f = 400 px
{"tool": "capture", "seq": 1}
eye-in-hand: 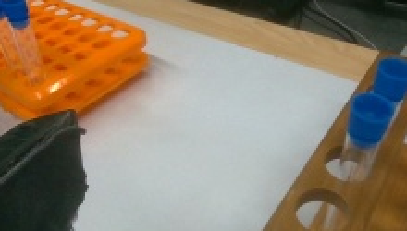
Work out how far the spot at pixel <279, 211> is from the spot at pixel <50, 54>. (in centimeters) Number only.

27.1

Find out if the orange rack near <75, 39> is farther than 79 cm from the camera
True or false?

false

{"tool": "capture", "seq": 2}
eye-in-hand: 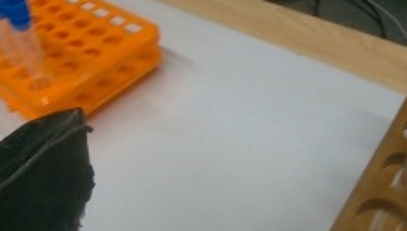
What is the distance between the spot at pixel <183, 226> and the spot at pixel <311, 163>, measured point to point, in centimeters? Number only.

10.0

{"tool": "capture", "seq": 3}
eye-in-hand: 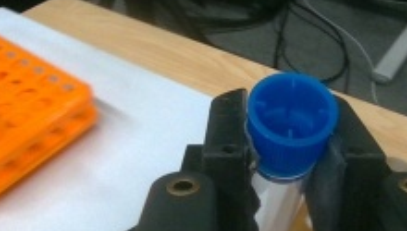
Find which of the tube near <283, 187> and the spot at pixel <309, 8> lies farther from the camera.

spot at pixel <309, 8>

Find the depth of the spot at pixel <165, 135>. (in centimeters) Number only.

36.9

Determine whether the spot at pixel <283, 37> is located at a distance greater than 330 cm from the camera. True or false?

false

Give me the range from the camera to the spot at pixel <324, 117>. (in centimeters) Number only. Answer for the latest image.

8.0

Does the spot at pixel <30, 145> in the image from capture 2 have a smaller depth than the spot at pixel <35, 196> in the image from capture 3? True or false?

true

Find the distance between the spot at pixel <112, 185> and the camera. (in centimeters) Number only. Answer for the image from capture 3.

33.3

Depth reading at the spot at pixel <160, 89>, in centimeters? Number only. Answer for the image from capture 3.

41.9

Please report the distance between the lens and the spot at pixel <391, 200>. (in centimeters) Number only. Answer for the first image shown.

24.5

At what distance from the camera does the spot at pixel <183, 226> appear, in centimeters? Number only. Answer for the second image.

26.4

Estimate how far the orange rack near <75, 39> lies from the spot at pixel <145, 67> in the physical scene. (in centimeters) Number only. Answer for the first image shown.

6.8

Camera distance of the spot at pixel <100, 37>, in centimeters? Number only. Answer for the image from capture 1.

37.7

